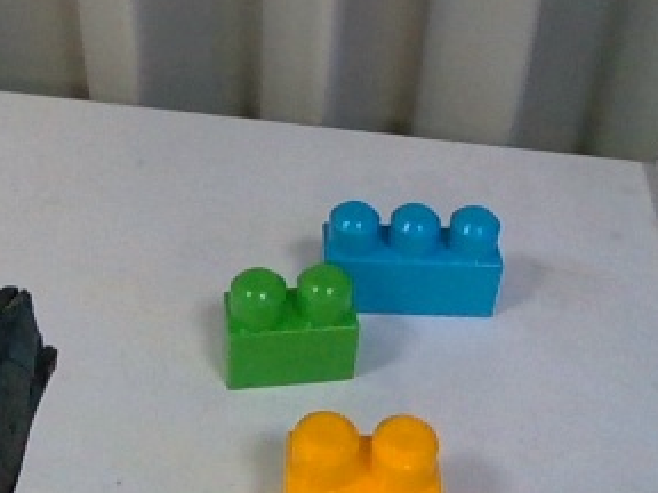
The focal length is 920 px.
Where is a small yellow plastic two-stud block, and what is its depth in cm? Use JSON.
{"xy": [355, 491], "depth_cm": 36.2}
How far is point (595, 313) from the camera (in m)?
0.52
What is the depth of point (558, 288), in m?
0.54
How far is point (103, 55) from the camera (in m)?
0.70
